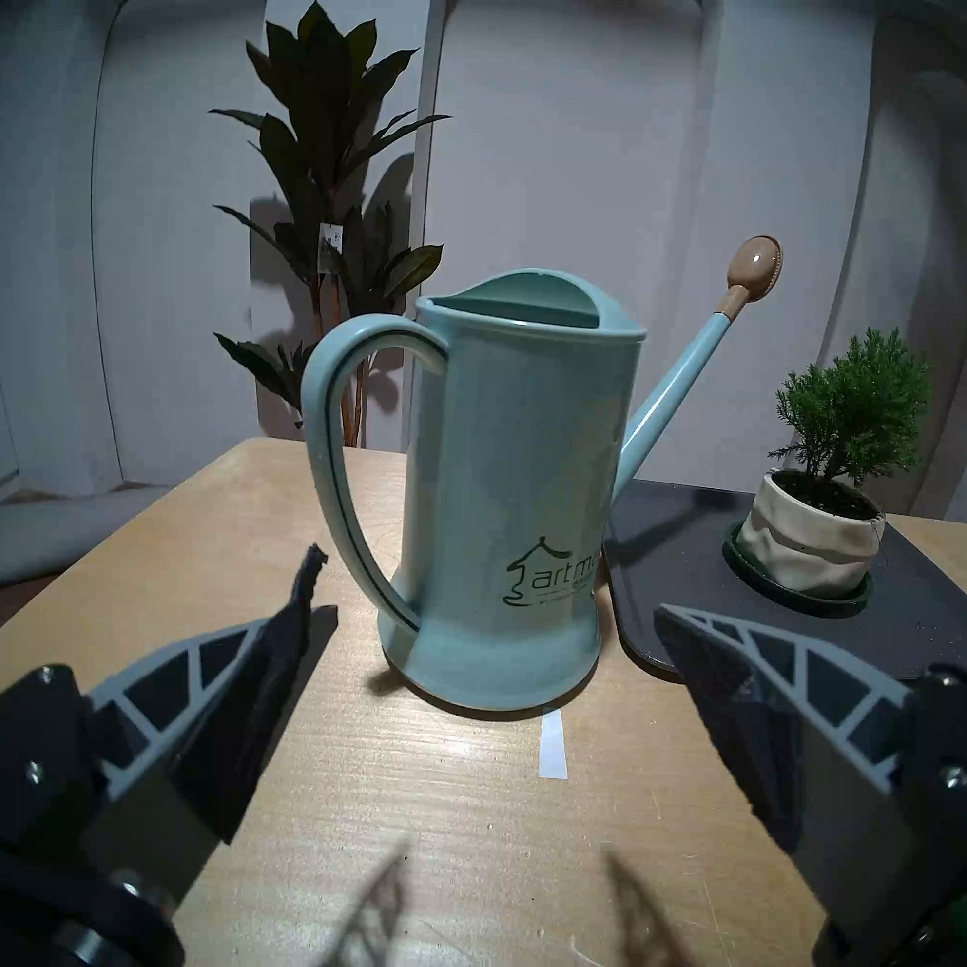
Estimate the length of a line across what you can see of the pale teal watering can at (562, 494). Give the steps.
True size ≈ 23.4 cm
Edges: (533, 268), (586, 680)
Size in pixels = sqrt((586 - 533)^2 + (680 - 268)^2) = 415 px
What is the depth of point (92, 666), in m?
0.239
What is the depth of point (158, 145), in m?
1.324
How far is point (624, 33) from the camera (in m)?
1.224
